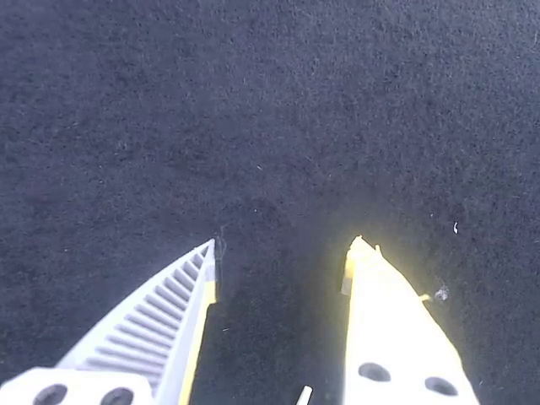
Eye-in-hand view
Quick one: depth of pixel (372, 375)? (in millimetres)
approximately 78 millimetres
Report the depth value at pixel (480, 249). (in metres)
approximately 0.217 metres
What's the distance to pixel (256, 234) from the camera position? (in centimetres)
approximately 17.0 centimetres
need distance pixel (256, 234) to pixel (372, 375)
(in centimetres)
approximately 9.8 centimetres
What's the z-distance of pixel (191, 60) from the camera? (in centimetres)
approximately 15.6 centimetres
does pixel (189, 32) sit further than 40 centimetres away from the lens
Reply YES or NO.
NO
